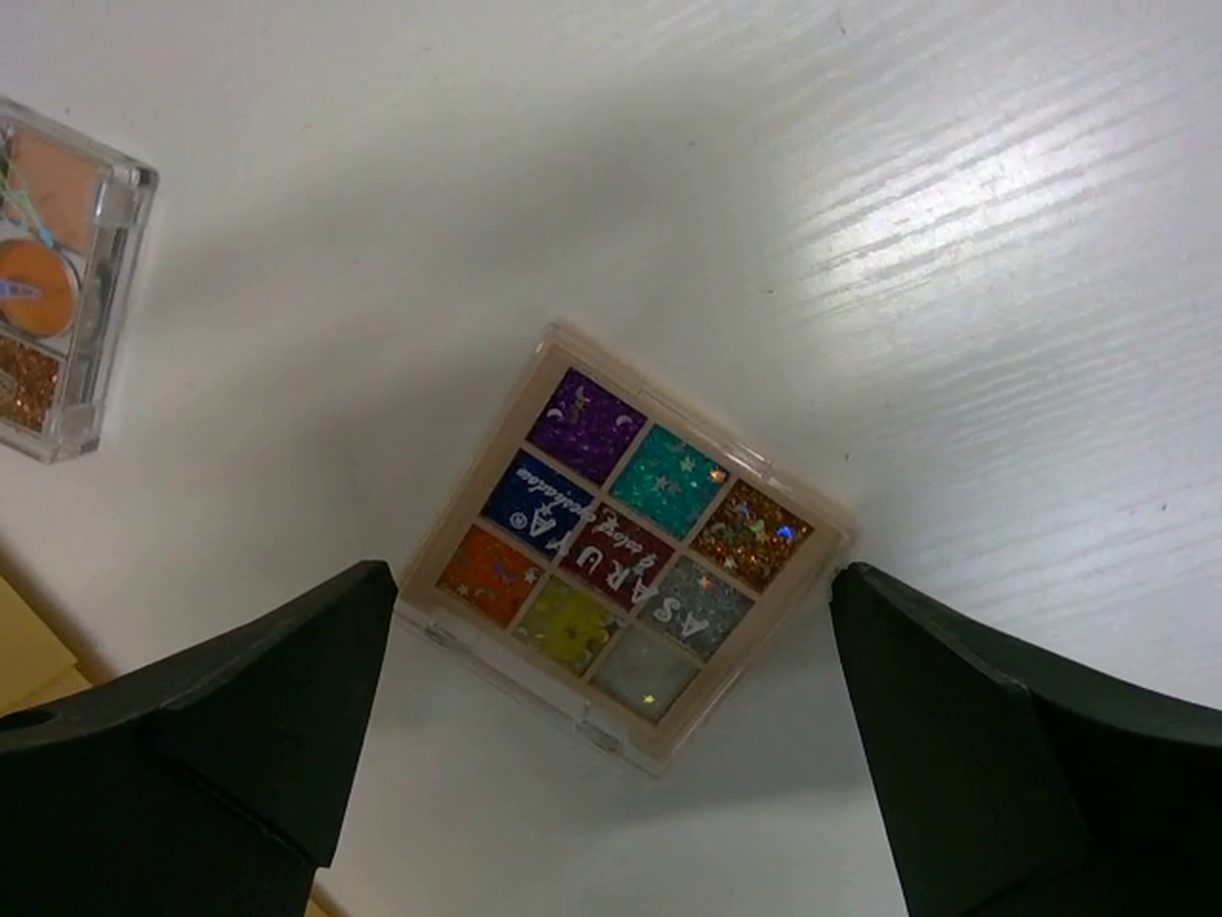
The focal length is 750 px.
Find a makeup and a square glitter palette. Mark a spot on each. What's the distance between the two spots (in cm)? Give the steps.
Makeup: pixel (73, 195), depth ≈ 14.7 cm
Square glitter palette: pixel (617, 553), depth ≈ 15.4 cm
Gap in the image plane ≈ 12.9 cm
Depth gap = 15.4 - 14.7 = 0.7 cm
Straight-line distance = sqrt(gap in the image plane^2 + depth gap^2) = sqrt(12.9^2 + 0.7^2) = 12.9 cm
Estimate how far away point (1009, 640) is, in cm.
10.0
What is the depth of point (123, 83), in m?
0.14
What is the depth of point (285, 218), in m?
0.15
